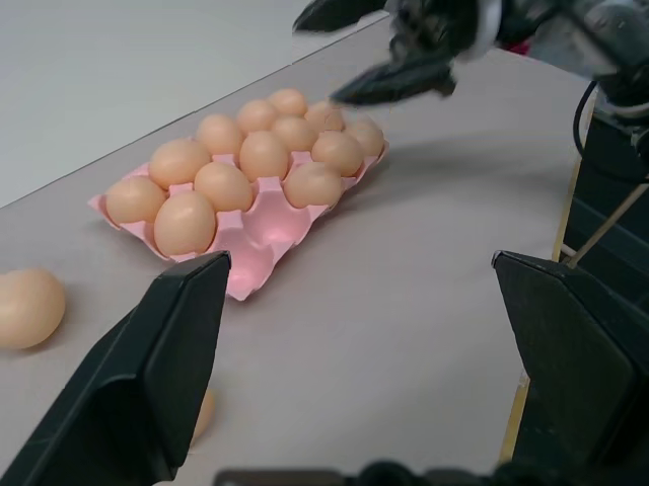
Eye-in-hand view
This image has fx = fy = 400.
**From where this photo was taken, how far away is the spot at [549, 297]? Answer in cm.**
8.1

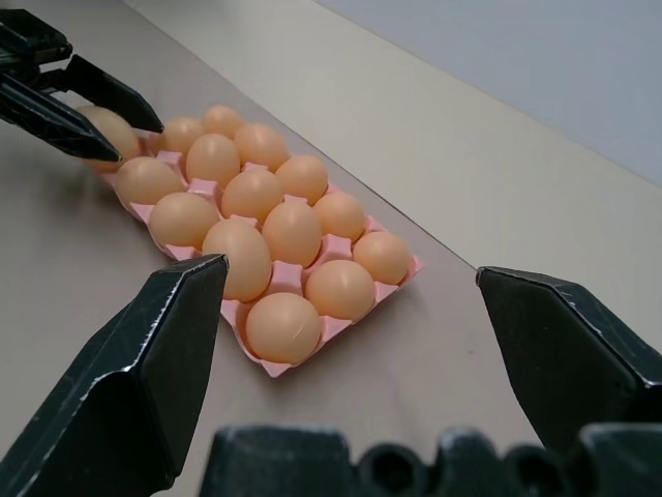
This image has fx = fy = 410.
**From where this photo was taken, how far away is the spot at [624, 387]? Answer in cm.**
5.8

